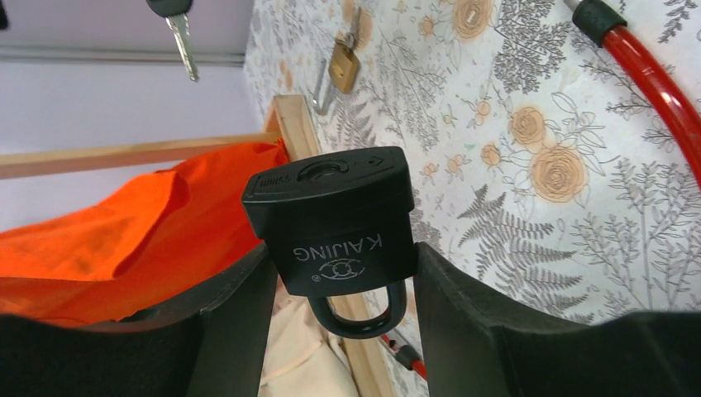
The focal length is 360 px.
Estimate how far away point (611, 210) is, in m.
0.219
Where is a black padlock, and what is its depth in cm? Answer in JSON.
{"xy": [329, 203], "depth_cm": 11.0}
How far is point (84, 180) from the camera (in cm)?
68.8
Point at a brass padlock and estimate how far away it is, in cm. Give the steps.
Pixel: (344, 65)
Opposite edges: (337, 89), (349, 49)
Apparent size = sqrt((349 - 337)**2 + (89 - 49)**2) = 42 px
True size ~ 5.1 cm
Distance = focal length * true size / apparent size = 360 * 5.1 / 42 = 43.7 cm
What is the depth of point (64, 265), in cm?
27.2
